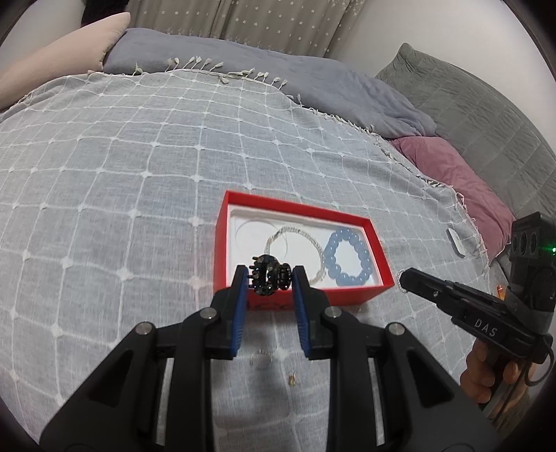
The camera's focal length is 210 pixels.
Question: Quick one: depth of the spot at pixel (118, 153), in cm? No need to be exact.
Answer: 24 cm.

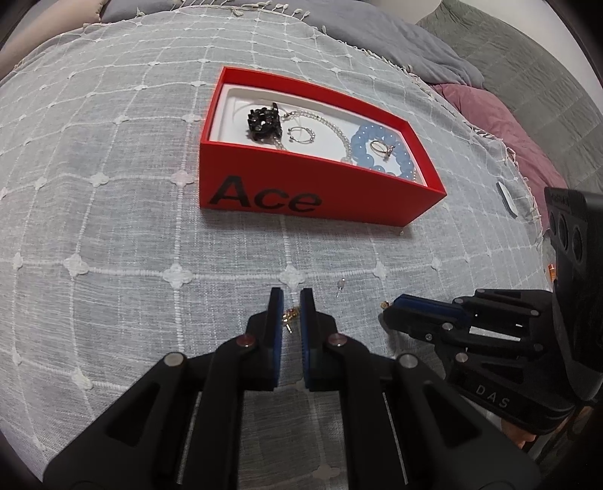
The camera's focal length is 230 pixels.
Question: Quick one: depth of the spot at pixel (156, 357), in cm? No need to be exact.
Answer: 10 cm.

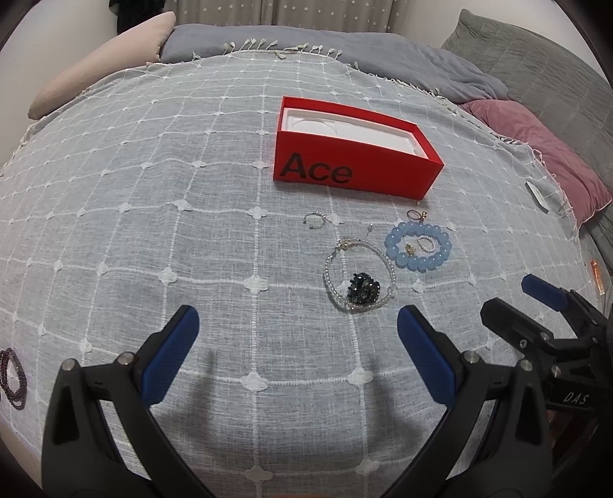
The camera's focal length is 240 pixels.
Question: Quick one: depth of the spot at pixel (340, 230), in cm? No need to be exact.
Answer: 21 cm.

